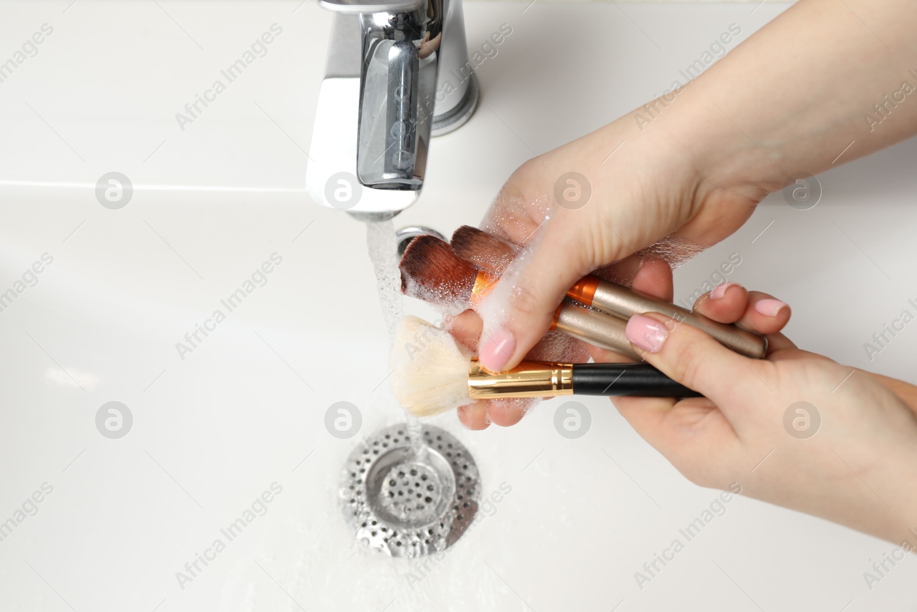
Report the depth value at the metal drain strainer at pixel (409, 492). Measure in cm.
47.3
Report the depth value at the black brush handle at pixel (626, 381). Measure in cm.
37.4
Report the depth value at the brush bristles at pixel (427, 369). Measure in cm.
39.6
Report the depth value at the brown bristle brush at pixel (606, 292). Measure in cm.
38.7
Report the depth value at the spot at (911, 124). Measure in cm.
37.9
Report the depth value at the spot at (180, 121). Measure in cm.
44.9
